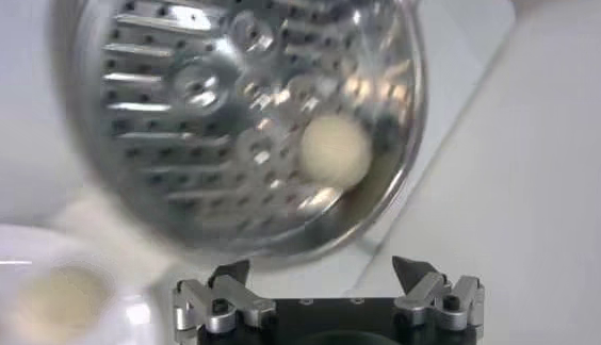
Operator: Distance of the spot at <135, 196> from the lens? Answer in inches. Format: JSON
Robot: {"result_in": 11}
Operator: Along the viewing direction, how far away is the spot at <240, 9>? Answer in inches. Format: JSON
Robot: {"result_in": 13}
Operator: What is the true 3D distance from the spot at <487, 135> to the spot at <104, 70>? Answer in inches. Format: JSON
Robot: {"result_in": 22}
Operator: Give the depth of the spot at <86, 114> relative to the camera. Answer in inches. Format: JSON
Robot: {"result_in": 10}
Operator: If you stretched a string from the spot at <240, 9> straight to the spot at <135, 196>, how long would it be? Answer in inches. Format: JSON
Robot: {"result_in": 8}
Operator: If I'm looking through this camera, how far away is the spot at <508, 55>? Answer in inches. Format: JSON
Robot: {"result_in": 26}
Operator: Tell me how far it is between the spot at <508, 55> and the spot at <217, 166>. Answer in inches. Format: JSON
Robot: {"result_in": 25}
